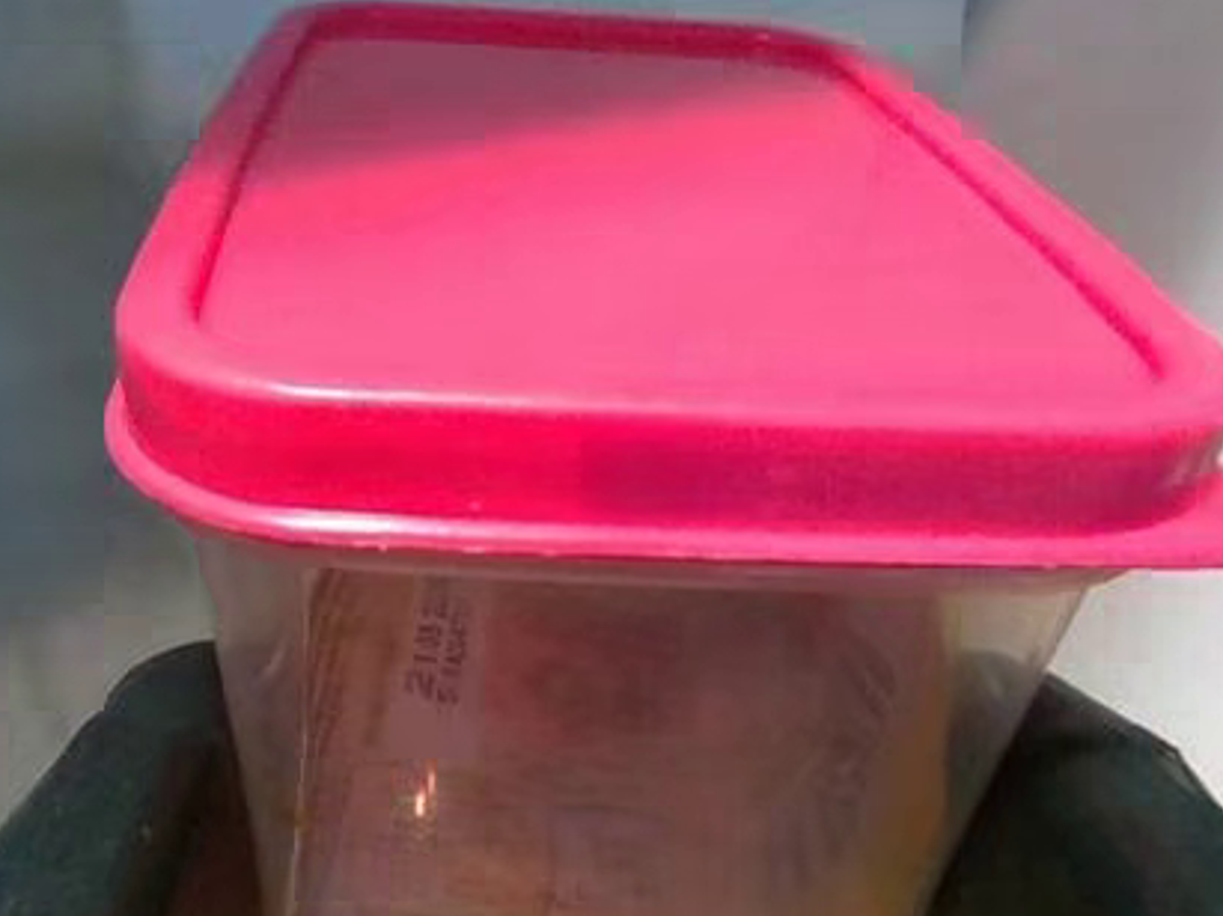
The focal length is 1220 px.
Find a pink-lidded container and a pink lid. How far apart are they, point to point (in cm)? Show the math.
Pink-lidded container: pixel (653, 435), depth: about 5.9 cm
Pink lid: pixel (495, 284), depth: about 7.3 cm
Offset across the image: about 1.3 cm
Depth offset = 7.3 - 5.9 = 1.4 cm
Straight-line distance = sqrt(offset across the image^2 + depth offset^2) = sqrt(1.3^2 + 1.4^2) = 1.9 cm
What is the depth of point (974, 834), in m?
0.085
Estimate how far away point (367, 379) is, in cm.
5.9
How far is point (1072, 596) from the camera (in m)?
0.072
